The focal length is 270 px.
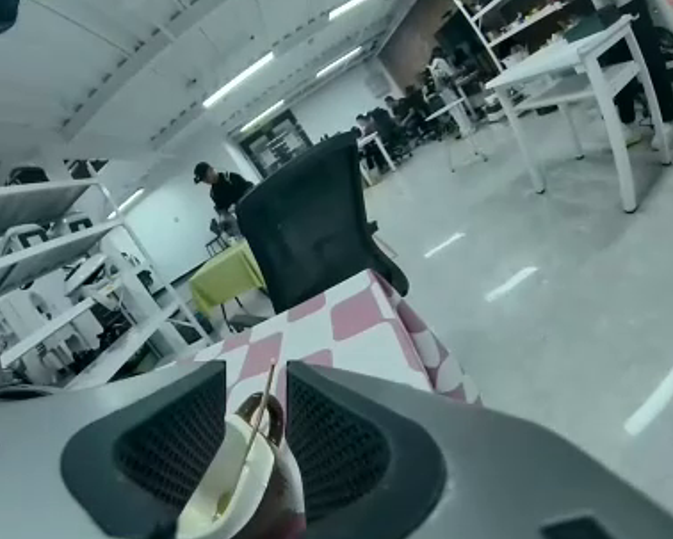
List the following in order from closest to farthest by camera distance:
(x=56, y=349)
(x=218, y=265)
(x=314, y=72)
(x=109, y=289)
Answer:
(x=109, y=289) → (x=218, y=265) → (x=56, y=349) → (x=314, y=72)

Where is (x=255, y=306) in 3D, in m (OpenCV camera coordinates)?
(-0.853, 0.420, 2.832)

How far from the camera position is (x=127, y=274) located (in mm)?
1587

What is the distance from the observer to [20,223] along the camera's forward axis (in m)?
1.103

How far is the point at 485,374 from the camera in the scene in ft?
3.538

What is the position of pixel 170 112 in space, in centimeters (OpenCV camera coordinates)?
(-249.6, -247.6, 321.8)

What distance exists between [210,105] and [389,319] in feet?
14.724

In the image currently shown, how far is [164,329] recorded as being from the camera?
2.253 metres

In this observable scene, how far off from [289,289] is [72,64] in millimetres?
2773

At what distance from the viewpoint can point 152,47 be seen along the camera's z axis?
165.0cm

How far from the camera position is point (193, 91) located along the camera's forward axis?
3131mm

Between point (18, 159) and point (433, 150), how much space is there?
5.698m

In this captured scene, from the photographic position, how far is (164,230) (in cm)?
418.5

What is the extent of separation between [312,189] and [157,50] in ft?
8.710

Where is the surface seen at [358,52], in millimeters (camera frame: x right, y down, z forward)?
(723, -4297, 4582)

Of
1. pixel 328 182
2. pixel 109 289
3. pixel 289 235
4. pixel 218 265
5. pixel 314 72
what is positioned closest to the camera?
pixel 289 235

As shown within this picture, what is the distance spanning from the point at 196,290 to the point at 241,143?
3.337m

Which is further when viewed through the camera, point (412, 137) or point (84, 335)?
point (412, 137)

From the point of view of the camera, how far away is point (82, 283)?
1257mm

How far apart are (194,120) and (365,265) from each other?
4.268m

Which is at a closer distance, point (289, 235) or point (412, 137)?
point (289, 235)

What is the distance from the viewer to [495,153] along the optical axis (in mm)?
2775

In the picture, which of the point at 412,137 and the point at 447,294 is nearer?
the point at 447,294
